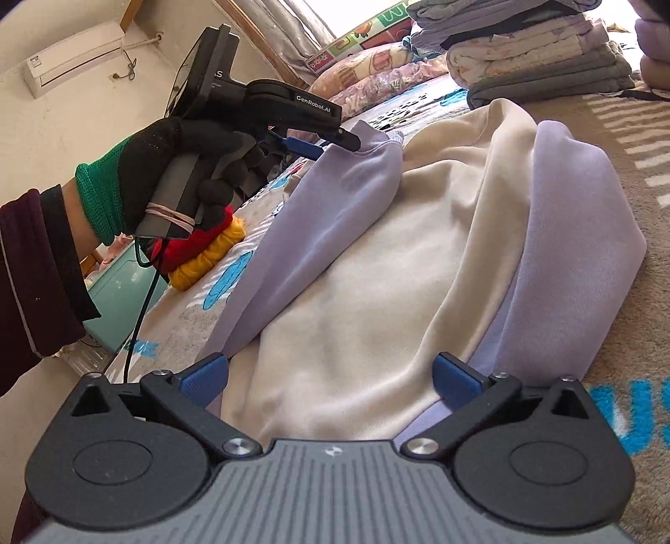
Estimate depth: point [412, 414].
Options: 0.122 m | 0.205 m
0.122 m
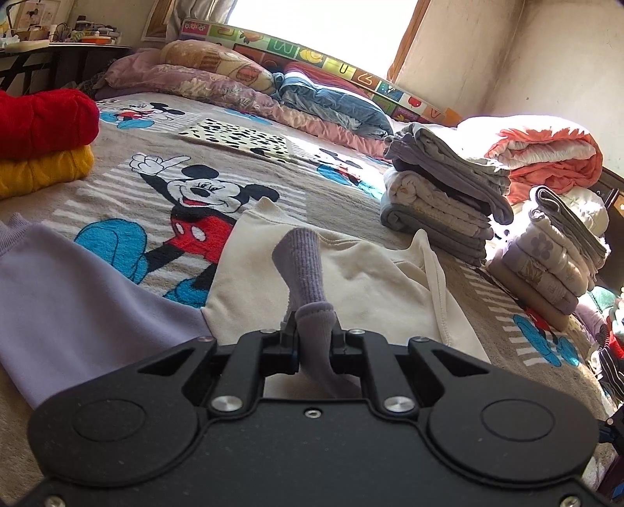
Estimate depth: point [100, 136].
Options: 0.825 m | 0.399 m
0.399 m
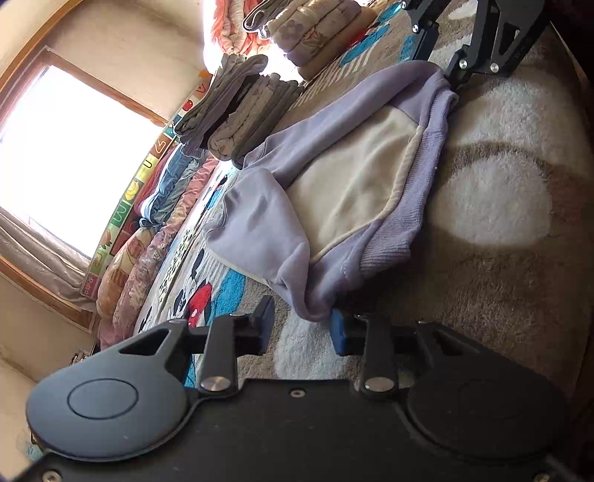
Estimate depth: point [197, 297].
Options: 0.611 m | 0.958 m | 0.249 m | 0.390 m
0.390 m
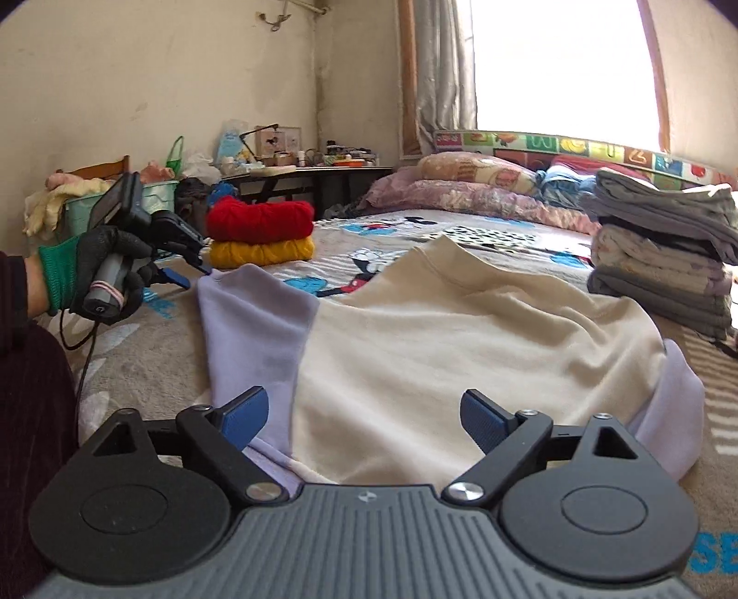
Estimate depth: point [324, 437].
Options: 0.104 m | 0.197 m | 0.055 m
0.197 m
